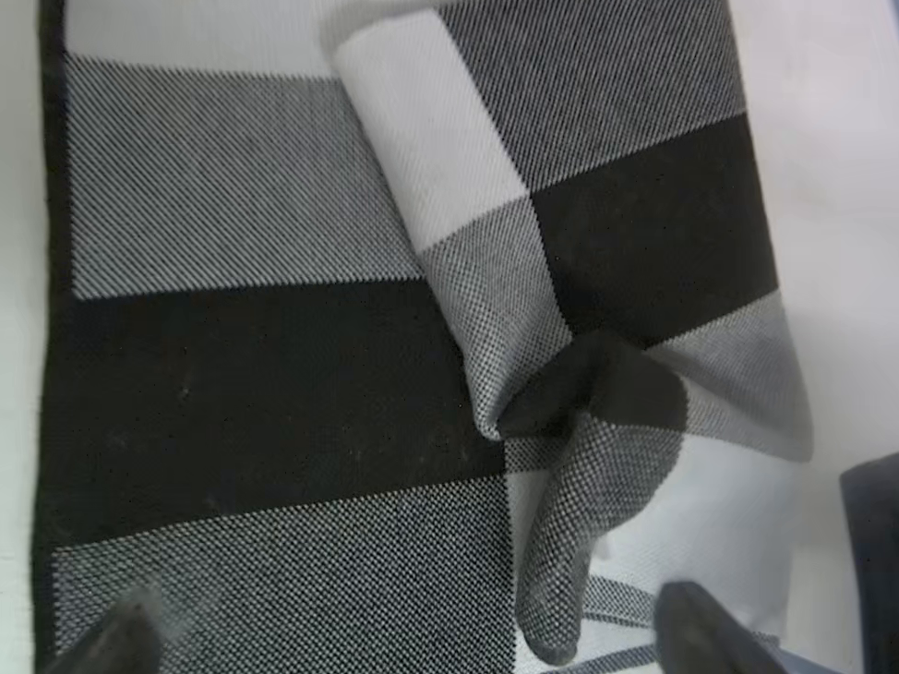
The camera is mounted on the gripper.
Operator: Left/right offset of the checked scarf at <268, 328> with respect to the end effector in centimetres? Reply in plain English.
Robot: 5.3 cm left to line up with the checked scarf at <268, 328>.
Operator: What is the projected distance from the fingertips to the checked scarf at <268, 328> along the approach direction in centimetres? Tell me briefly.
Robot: 12.5 cm along the approach axis.
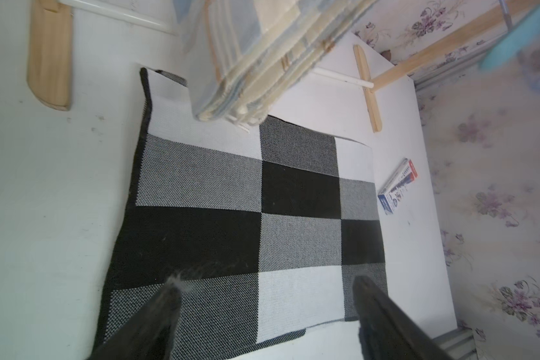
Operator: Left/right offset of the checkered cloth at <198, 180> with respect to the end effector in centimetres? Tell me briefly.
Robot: 8.8 cm left to line up with the checkered cloth.
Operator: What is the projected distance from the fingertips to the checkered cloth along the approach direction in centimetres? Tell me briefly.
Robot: 17.1 cm along the approach axis.
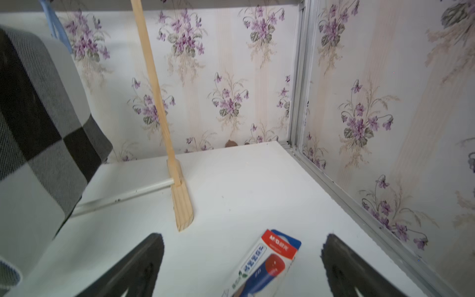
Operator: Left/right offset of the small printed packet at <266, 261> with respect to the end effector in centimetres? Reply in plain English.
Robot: 3.4 cm right to line up with the small printed packet at <266, 261>.
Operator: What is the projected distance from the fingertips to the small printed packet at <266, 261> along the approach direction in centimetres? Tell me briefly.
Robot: 6.5 cm along the approach axis.
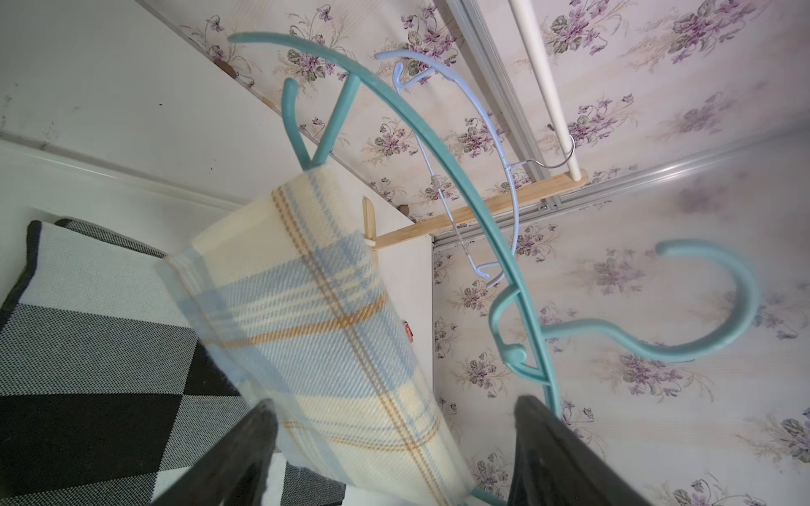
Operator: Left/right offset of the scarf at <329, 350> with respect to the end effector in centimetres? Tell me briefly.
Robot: 4.3 cm left to line up with the scarf at <329, 350>.
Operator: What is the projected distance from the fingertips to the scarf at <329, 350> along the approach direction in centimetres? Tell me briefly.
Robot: 6.5 cm along the approach axis.
